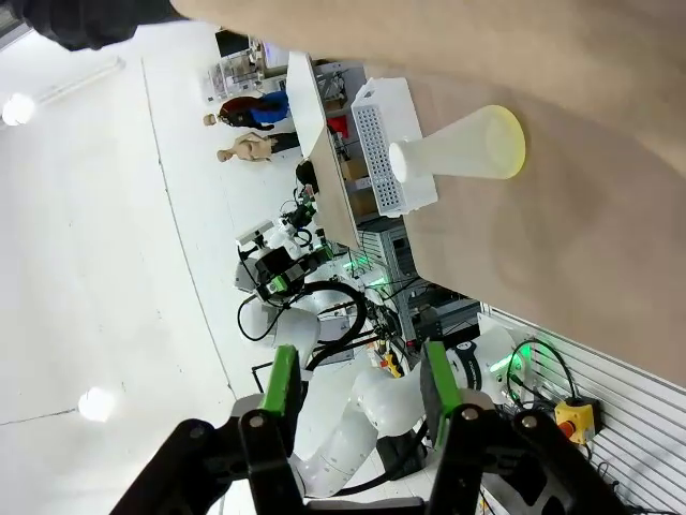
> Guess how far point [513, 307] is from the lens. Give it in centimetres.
59.7
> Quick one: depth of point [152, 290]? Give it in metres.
3.862
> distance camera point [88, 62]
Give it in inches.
133.2
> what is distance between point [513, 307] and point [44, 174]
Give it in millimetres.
4809
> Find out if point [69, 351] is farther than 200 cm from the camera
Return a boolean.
True
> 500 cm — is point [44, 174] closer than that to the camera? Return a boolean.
True
